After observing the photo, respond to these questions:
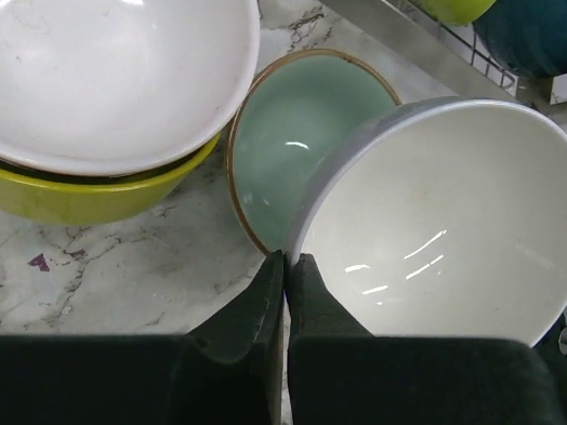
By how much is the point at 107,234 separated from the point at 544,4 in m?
0.279

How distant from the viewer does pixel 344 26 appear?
30.1 centimetres

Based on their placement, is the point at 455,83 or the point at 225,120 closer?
the point at 225,120

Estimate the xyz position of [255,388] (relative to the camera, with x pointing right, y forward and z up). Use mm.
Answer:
(-4, 67, -28)

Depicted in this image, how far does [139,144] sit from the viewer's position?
15.9cm

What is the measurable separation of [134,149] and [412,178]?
110mm

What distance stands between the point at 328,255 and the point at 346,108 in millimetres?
107

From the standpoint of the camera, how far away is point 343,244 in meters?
0.179

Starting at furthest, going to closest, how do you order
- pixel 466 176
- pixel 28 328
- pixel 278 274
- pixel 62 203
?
pixel 28 328 → pixel 466 176 → pixel 62 203 → pixel 278 274

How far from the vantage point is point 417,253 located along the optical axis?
190 mm

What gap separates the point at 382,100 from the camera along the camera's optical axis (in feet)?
0.773

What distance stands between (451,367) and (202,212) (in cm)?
22.9

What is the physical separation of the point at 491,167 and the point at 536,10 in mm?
144

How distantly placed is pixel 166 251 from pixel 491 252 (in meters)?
0.169

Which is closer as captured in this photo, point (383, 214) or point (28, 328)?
point (383, 214)

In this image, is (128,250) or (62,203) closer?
(62,203)

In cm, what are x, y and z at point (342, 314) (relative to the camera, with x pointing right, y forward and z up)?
(1.3, 9.1, -2.2)

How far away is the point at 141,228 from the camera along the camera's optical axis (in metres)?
0.236

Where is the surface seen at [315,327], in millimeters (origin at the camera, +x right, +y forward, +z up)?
(6, 83, -23)

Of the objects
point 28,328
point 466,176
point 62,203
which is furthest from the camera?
point 28,328

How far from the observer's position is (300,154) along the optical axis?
26.4cm

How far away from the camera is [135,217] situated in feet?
0.770

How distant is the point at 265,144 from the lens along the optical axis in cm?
24.8
